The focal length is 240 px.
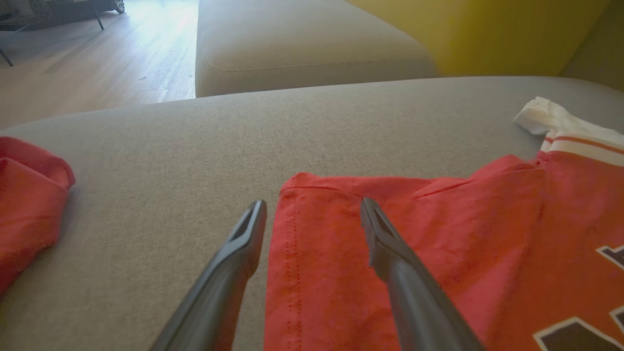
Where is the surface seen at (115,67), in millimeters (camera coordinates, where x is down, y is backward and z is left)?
(-513, -1180, 990)

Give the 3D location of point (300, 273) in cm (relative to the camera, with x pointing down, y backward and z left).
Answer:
(5.7, -12.8, 0.5)

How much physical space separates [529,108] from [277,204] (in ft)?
0.94

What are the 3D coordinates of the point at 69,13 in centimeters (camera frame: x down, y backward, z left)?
(-115.5, -165.6, 178.7)

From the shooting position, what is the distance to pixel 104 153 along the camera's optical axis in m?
0.21

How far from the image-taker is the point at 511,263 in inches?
5.06

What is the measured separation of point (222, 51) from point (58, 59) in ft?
4.79

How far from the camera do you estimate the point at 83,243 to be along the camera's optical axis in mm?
144

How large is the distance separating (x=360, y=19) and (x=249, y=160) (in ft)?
2.37

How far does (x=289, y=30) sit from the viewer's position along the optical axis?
0.57m

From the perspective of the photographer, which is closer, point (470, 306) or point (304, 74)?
point (470, 306)

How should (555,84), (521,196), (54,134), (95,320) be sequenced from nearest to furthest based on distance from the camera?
(95,320) < (521,196) < (54,134) < (555,84)

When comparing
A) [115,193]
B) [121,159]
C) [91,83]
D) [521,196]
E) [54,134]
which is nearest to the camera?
[521,196]

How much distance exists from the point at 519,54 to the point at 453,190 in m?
0.60

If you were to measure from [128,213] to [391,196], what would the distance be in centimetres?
18.2

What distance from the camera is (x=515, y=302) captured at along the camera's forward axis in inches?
4.84

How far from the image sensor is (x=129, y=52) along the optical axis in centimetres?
132.6

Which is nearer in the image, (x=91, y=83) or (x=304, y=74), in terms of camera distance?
(x=304, y=74)

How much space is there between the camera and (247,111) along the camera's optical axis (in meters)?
0.27

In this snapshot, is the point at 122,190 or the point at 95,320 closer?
the point at 95,320

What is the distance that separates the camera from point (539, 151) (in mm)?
207

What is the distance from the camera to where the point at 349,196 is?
0.16 m

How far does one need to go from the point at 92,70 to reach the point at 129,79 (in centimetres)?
25.6
